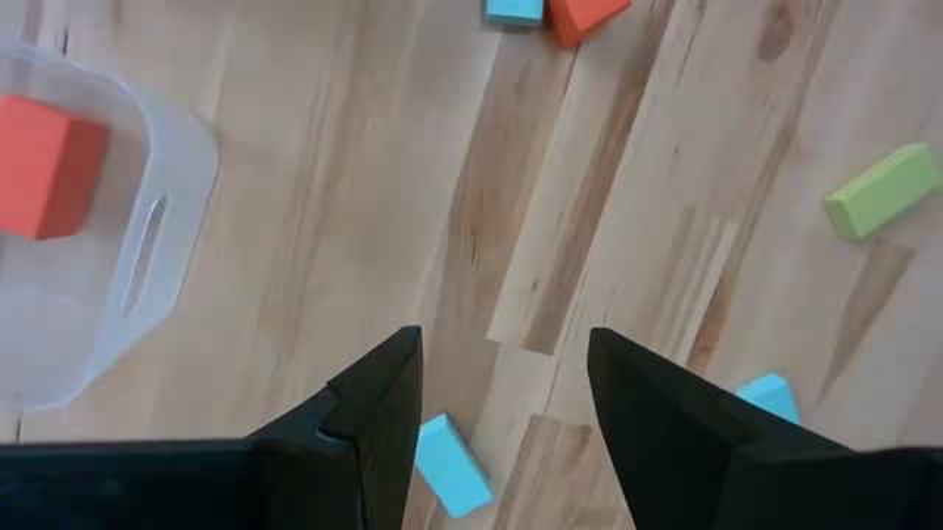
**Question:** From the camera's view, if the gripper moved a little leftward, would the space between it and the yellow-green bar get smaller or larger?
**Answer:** Larger.

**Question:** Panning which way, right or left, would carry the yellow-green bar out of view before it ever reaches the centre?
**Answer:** Left.

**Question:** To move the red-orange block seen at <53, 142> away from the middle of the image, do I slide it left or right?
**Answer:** Left.

